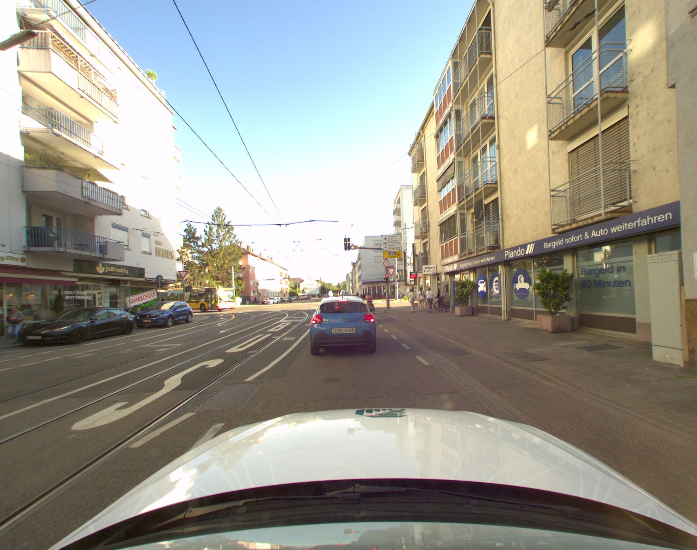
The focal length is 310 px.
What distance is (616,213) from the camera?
21.9 feet

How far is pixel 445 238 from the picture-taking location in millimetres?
18168

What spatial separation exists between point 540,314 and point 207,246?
6345 centimetres

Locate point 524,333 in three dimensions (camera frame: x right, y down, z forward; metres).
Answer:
(5.27, 1.73, 8.58)

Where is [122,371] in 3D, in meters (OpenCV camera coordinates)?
(-4.74, 2.05, 6.88)

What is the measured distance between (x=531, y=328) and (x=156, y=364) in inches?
416

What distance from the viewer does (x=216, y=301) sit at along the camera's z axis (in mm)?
37062

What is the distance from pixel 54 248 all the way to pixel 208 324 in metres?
7.52

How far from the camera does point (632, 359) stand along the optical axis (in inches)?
200

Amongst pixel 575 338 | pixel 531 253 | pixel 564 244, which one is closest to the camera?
pixel 575 338

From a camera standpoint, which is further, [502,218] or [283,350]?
[502,218]

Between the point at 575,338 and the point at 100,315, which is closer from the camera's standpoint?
the point at 575,338

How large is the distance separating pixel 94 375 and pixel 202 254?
6411cm

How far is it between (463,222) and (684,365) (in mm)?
12573

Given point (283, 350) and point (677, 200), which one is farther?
point (283, 350)

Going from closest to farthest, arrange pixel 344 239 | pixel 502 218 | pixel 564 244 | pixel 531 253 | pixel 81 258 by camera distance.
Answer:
pixel 564 244
pixel 531 253
pixel 502 218
pixel 81 258
pixel 344 239

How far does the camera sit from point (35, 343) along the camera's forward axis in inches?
506

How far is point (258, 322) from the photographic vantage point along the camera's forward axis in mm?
18760

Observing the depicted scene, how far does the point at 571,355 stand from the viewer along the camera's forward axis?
5.72m

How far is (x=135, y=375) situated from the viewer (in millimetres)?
6572

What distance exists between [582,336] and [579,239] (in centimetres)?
256

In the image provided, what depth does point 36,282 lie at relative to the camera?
15.3 meters

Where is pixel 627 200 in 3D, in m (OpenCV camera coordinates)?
(6.59, -1.74, 6.72)
